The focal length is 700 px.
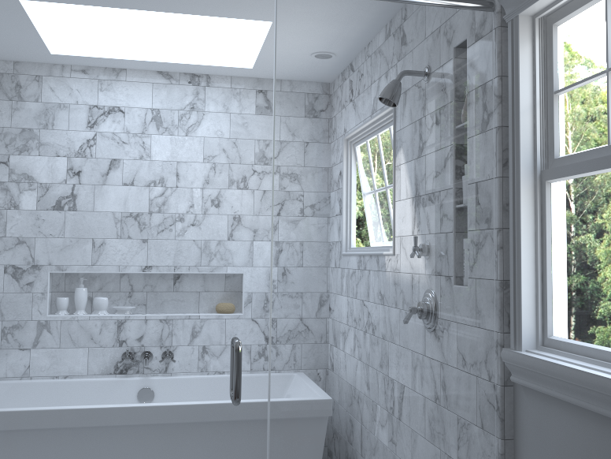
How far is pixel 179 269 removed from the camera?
20.3 feet

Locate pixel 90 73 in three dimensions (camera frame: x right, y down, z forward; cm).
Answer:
(-210, -152, 688)

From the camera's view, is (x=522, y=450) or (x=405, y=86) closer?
(x=522, y=450)

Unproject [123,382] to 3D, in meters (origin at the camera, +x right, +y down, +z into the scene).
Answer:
(-1.44, 1.20, 5.63)

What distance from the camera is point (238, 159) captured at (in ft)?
22.4

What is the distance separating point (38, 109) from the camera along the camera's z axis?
6.63 m

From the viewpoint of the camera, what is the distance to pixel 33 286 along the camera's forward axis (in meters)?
5.91

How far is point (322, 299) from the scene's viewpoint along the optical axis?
6466 mm

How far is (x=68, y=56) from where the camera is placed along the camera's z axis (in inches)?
266

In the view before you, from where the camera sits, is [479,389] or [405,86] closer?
[479,389]

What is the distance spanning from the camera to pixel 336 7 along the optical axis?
6621 mm

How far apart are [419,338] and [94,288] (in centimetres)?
281

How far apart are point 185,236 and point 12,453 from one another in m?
2.30

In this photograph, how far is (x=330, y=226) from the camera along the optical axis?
22.3 ft

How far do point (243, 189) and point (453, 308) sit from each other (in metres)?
2.52

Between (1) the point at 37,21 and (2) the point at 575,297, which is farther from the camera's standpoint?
(2) the point at 575,297

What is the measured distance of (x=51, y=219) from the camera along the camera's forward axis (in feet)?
20.3

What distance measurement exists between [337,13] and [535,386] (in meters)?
5.35

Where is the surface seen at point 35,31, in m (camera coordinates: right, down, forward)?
(-2.46, -1.81, 6.42)

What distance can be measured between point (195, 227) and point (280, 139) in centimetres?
133

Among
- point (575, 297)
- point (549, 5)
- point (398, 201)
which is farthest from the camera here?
point (575, 297)

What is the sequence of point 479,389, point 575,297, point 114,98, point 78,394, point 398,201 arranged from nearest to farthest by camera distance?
point 479,389 < point 78,394 < point 398,201 < point 114,98 < point 575,297

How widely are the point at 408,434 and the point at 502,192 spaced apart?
124 inches
